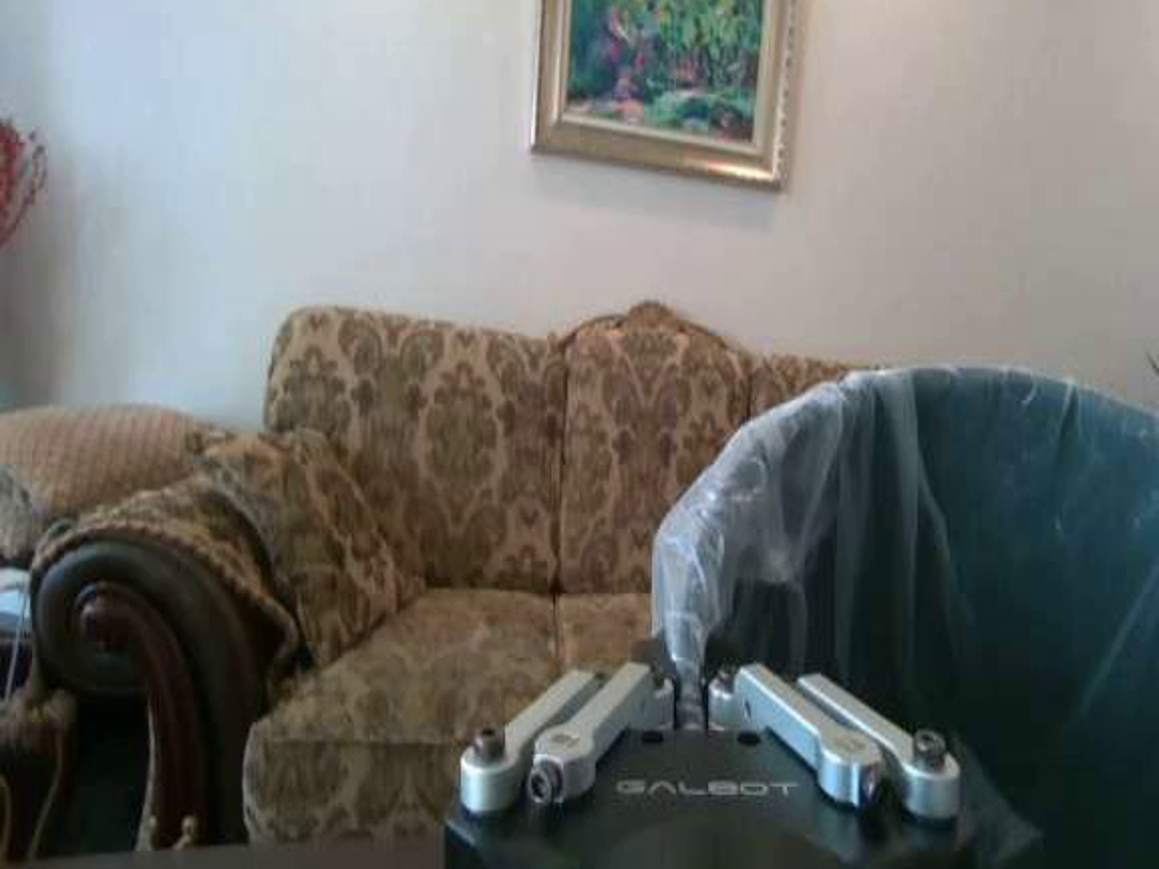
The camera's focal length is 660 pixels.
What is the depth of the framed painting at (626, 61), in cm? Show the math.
True size ~ 80.8 cm
Endpoints: (537, 57), (790, 69)
Apparent size = sqrt((790 - 537)**2 + (69 - 57)**2) = 253 px
Depth = focal length * true size / apparent size = 660 * 80.8 / 253 = 210.8 cm
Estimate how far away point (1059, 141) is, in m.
2.341
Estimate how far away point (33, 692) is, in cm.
107.4
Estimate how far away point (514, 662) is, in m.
1.292
